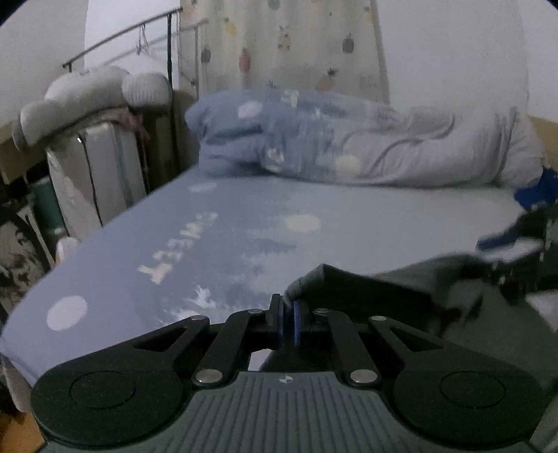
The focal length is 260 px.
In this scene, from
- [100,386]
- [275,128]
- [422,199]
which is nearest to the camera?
[100,386]

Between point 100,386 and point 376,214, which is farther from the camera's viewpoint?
point 376,214

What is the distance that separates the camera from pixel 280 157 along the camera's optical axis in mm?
781

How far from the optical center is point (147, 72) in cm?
84.4

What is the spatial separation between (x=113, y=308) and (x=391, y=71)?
4.707ft

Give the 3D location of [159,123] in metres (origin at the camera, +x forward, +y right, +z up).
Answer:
(1.100, -0.643, 0.575)

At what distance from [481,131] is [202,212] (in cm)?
94.7

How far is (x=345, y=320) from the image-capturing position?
3.78 inches

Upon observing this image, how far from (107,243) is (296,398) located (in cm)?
61.2

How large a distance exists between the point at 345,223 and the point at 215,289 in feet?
1.016

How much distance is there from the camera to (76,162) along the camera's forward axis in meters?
0.729

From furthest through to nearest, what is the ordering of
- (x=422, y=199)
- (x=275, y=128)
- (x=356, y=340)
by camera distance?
(x=275, y=128), (x=422, y=199), (x=356, y=340)

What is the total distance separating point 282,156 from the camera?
2.557ft

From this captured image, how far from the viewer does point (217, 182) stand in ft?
2.716

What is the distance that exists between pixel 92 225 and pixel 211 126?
0.635 m

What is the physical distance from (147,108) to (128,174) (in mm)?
299

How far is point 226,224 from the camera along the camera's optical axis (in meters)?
0.562

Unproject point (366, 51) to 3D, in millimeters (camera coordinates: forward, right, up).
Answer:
(1022, 395, 940)

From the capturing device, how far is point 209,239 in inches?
19.86

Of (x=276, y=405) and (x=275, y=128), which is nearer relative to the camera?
(x=276, y=405)

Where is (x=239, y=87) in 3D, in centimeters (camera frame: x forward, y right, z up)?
(120.2, -25.8, 79.7)

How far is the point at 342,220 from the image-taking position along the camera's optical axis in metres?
0.564

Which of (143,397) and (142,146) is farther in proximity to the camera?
(142,146)
